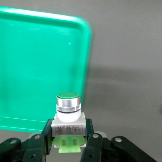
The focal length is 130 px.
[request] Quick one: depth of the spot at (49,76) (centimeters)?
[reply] 36.5 cm
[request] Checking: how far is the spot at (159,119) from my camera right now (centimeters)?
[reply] 41.6 cm
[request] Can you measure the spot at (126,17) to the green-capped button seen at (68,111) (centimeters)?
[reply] 29.1 cm
